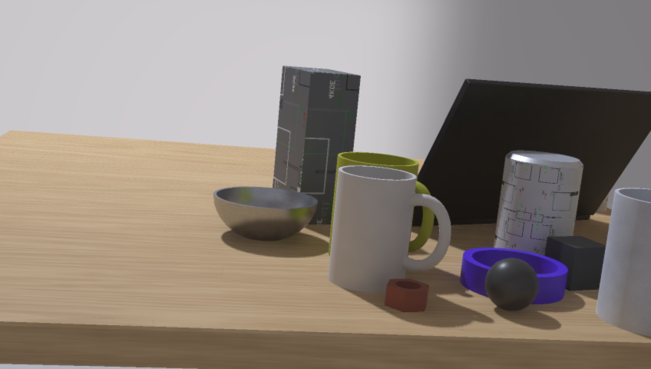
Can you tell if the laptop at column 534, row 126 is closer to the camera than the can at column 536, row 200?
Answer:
No.
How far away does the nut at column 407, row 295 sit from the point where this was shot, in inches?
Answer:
25.5
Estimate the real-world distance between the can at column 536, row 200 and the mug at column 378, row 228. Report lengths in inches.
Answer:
7.4
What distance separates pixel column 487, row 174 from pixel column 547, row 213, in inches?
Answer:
6.4
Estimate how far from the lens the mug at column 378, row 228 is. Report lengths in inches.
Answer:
26.9
